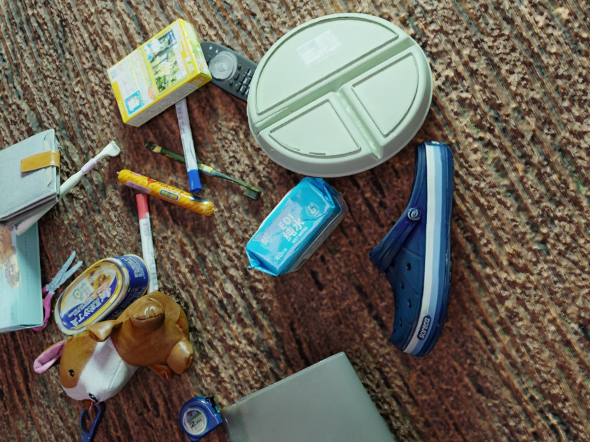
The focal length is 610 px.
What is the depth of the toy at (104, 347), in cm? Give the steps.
Opposite edges: (60, 385), (187, 316)
True size ≈ 19.0 cm
Apparent size = √((187 - 60)² + (385 - 316)²) = 145 px
Depth = focal length · true size / apparent size = 610 · 19.0 / 145 = 79.9 cm
